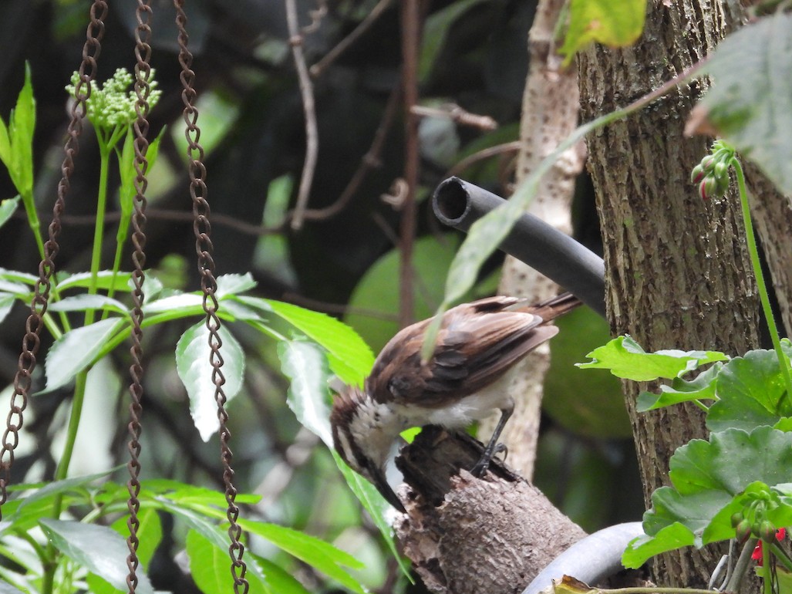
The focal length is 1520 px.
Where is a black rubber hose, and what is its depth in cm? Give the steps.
Position in the image: (527, 241)
Opposite edges: (437, 188), (604, 288)
Size in the image = √((604 - 437)² + (288 - 188)²) = 195 px
Physical size ≈ 9.5 cm
Distance from the camera = focal length × physical size / size in the image = 1520 × 9.5 / 195 = 74.1 cm
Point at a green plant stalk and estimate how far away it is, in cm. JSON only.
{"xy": [770, 306], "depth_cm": 58.8}
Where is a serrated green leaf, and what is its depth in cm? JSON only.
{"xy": [319, 557], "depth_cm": 83.5}
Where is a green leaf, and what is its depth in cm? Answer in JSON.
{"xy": [716, 487], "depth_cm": 55.1}
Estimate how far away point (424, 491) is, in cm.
83.7
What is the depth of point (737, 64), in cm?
44.1
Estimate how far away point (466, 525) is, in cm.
78.4
